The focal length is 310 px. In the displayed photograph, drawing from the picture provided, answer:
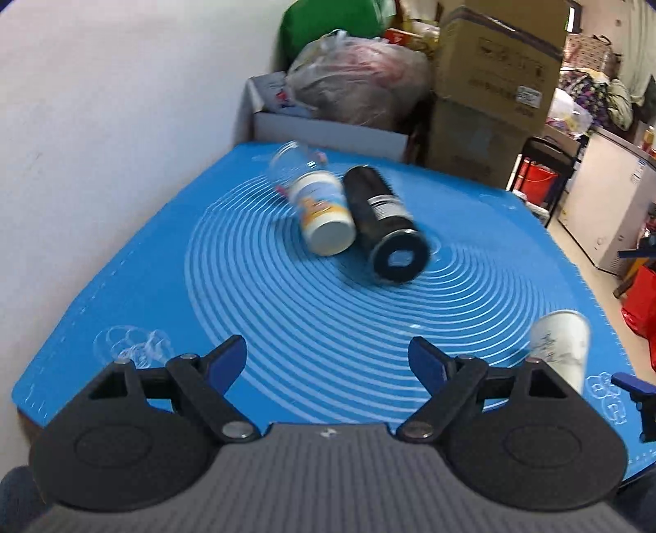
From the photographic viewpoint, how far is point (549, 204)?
207.4cm

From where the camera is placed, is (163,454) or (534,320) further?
(534,320)

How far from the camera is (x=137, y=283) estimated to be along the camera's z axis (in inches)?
10.69

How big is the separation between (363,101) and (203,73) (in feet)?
1.25

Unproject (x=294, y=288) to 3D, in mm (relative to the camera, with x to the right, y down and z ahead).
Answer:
(-35, 22, 302)

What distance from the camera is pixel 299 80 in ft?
2.20

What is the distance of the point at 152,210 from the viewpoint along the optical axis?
39.5 centimetres

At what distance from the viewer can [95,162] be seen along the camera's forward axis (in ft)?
0.83

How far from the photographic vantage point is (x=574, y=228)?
1725 mm

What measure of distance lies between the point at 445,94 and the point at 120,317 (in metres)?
0.69

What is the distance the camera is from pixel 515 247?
44.1cm

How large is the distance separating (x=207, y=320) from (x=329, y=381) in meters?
0.12

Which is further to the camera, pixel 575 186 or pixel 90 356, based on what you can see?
pixel 575 186

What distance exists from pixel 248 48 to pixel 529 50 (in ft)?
2.06

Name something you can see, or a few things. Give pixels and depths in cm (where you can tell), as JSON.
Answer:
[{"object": "black tumbler", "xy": [385, 226], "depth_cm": 29.9}, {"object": "clear cup", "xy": [289, 162]}, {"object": "plastic bag", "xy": [361, 78], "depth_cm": 63.7}, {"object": "white printed cup", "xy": [323, 215], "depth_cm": 32.2}, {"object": "blue mat", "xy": [286, 311], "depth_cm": 27.6}, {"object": "white box", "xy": [328, 131], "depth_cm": 65.7}]

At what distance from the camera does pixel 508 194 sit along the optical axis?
2.147 ft

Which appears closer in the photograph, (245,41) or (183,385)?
(183,385)

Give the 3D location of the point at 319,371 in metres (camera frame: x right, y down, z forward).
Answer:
(-0.009, 0.082, 0.231)
